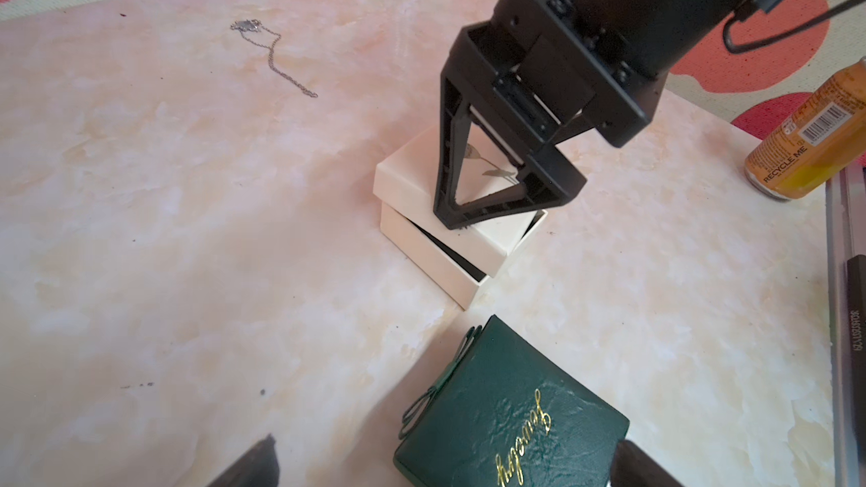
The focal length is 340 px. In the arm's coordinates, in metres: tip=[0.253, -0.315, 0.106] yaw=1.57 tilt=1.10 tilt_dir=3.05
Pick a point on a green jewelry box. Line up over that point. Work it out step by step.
Green jewelry box: pixel (508, 435)
Where the gripper would land: (421, 476)
Gap right in the picture ≈ 0.039 m
Gap up in the picture ≈ 0.015 m
Picture right, in the arm's axes = (cos(yaw), sin(yaw)) = (cos(1.57), sin(1.57)) = (0.001, 1.000)
Picture up, in the arm's axes = (-sin(yaw), cos(yaw)) = (-1.000, 0.001)
Move = gap right × picture right + gap up × picture up = 0.039 × (0.001, 1.000) + 0.015 × (-1.000, 0.001) = (-0.015, 0.039) m
New position = tip + move = (0.253, -0.315) + (-0.015, 0.039) = (0.238, -0.276) m
Length of the move = √((-0.015)² + 0.039²) = 0.042 m
Lined up before moving (within 0.02 m)? 0.042 ≥ 0.02, so no
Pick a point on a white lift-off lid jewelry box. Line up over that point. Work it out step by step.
White lift-off lid jewelry box: pixel (461, 257)
Where the gripper would land: (421, 476)
Gap right in the picture ≈ 0.020 m
Gap up in the picture ≈ 0.110 m
Picture right, in the arm's axes = (cos(yaw), sin(yaw)) = (cos(1.57), sin(1.57)) = (0.001, 1.000)
Picture up, in the arm's axes = (-sin(yaw), cos(yaw)) = (-1.000, 0.001)
Move = gap right × picture right + gap up × picture up = 0.020 × (0.001, 1.000) + 0.110 × (-1.000, 0.001) = (-0.110, 0.020) m
New position = tip + move = (0.253, -0.315) + (-0.110, 0.020) = (0.143, -0.295) m
Length of the move = √((-0.110)² + 0.020²) = 0.112 m
Lined up before moving (within 0.02 m)? 0.112 ≥ 0.02, so no
